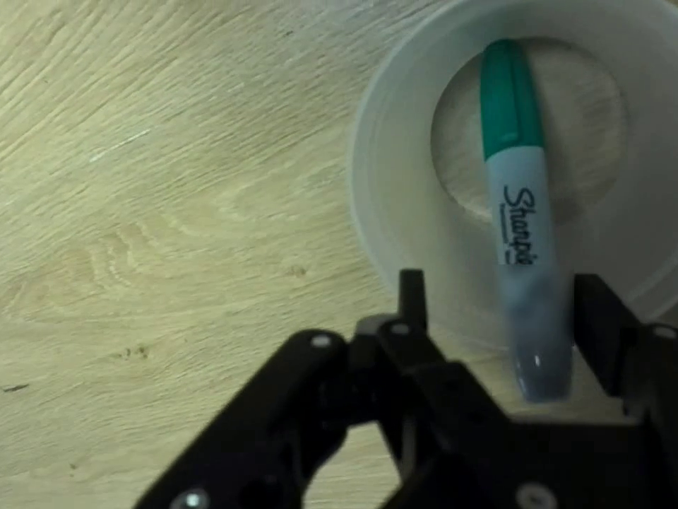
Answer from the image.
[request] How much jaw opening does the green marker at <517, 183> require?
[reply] approx. 2.0 cm
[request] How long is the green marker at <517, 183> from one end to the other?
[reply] approx. 13.7 cm
